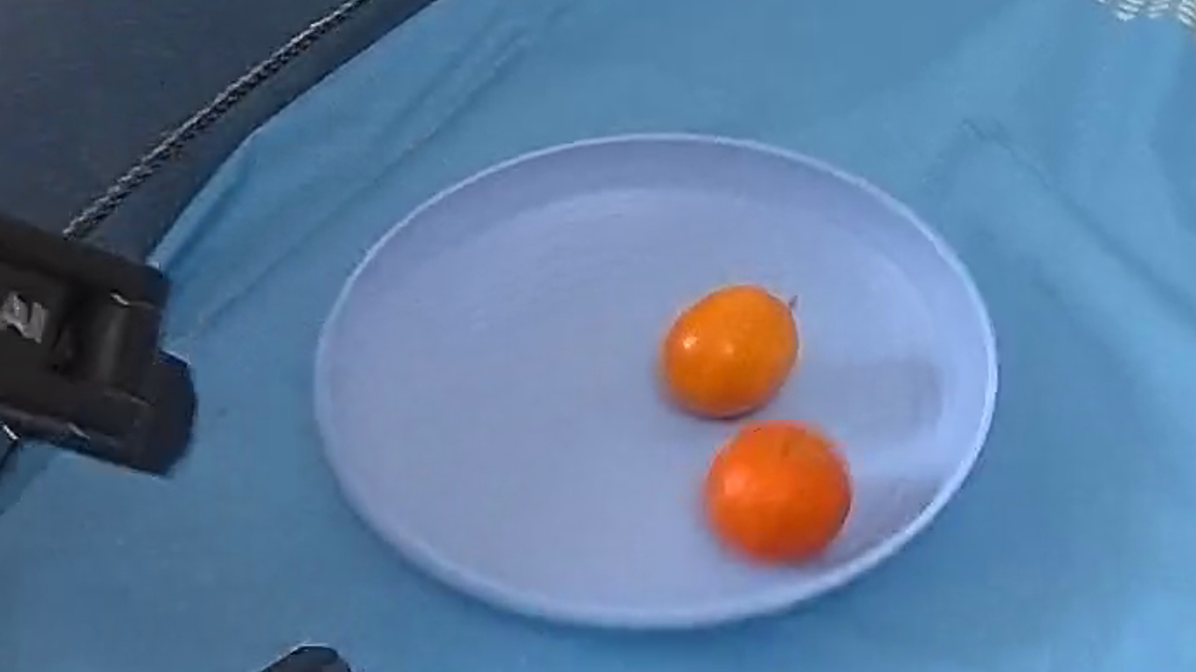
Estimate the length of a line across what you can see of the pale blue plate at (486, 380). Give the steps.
Actual span: about 19.1 cm
Opposite edges: (313, 381), (998, 381)
Apparent span = 998 - 313 = 685 px
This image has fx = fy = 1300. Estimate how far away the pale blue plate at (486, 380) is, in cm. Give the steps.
Distance from the camera = focal length * actual span / apparent span = 1300 * 19.1 / 685 = 36.2 cm
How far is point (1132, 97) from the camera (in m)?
0.48
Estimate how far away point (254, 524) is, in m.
0.34
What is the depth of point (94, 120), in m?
0.37
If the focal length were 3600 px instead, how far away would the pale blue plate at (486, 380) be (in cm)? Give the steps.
Distance from the camera = focal length * actual span / apparent span = 3600 * 19.1 / 685 = 100.4 cm
